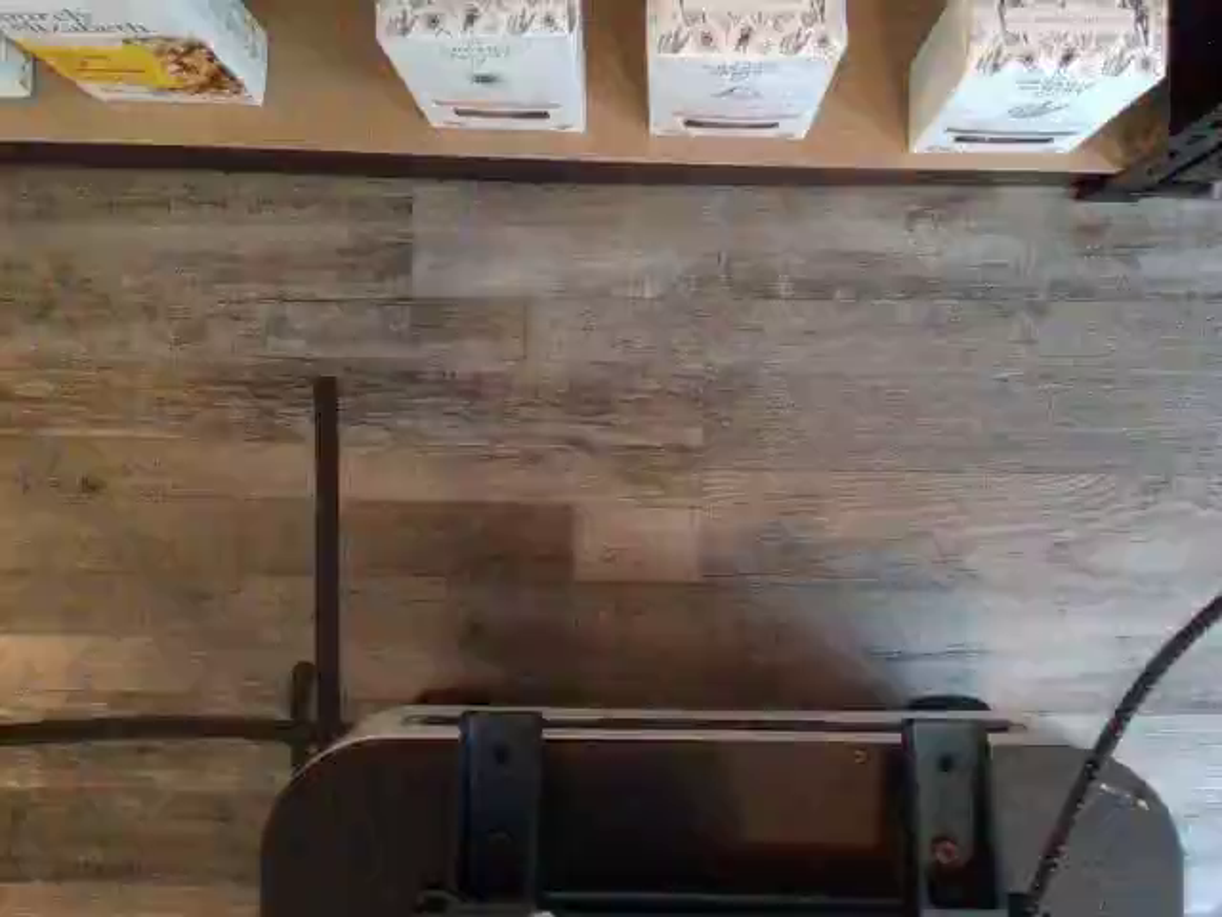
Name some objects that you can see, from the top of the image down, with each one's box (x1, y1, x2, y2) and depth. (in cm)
- white cardboard box: [909, 0, 1167, 153], 70.8 cm
- white cardboard box: [378, 0, 586, 132], 75.6 cm
- white cardboard box: [0, 0, 267, 105], 80.3 cm
- white cardboard box: [647, 0, 848, 139], 72.7 cm

